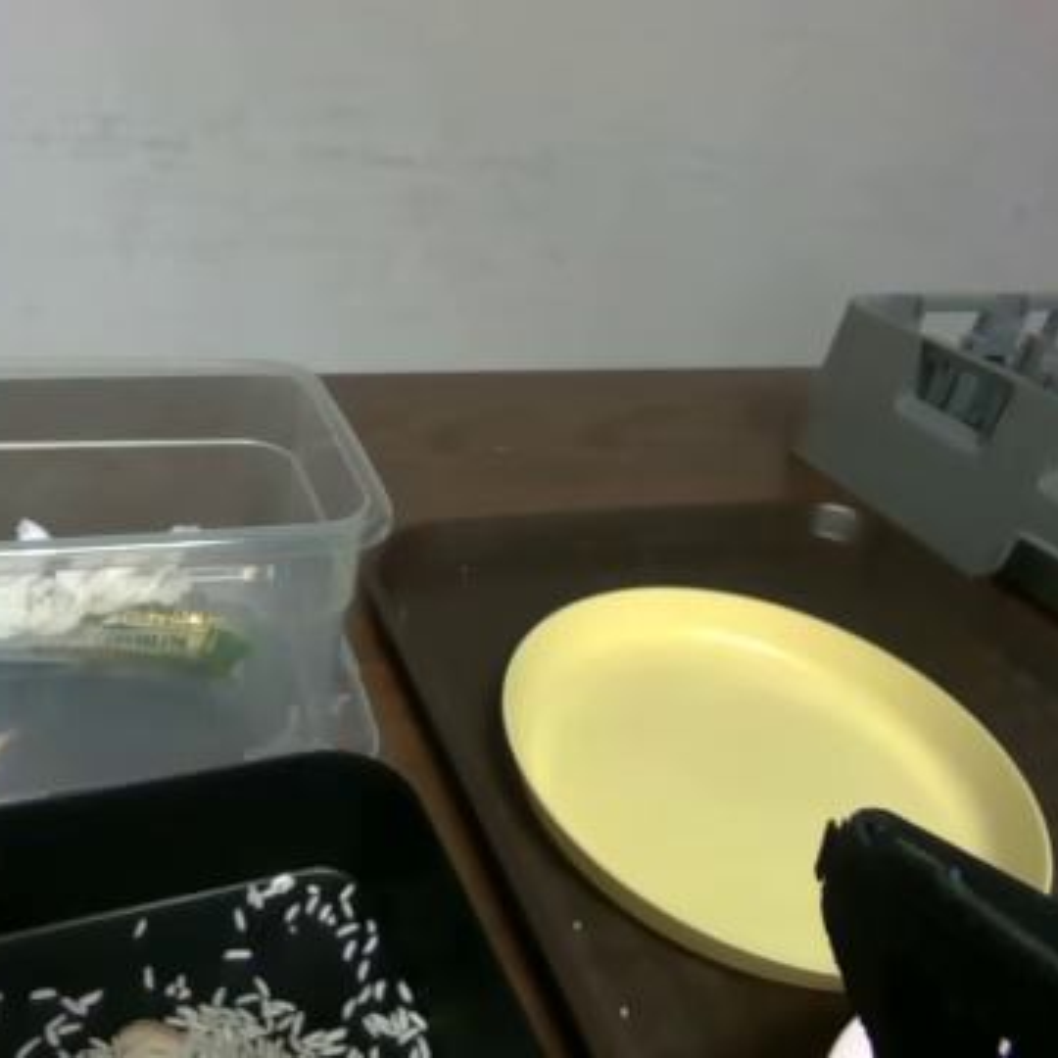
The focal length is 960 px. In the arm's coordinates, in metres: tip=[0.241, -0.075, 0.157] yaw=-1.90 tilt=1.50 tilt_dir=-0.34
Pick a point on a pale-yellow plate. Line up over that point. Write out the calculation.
Pale-yellow plate: at (715, 721)
Going straight down, the gripper lands: below the picture
Error right in the picture ~ 0.148 m
Error up in the picture ~ 0.216 m
Picture right, in the arm's axes = (cos(yaw), sin(yaw)) = (cos(-1.90), sin(-1.90)) = (-0.323, -0.946)
Picture up, in the arm's axes = (-sin(yaw), cos(yaw)) = (0.946, -0.323)
Move = error right * picture right + error up * picture up = 0.148 * (-0.323, -0.946) + 0.216 * (0.946, -0.323) = (0.157, -0.210) m
New position = tip + move = (0.241, -0.075) + (0.157, -0.210) = (0.398, -0.285) m
Length of the move = sqrt(0.157**2 + (-0.210)**2) = 0.262 m
Lined up to begin with (within 0.02 m)? 0.262 >= 0.02, so no
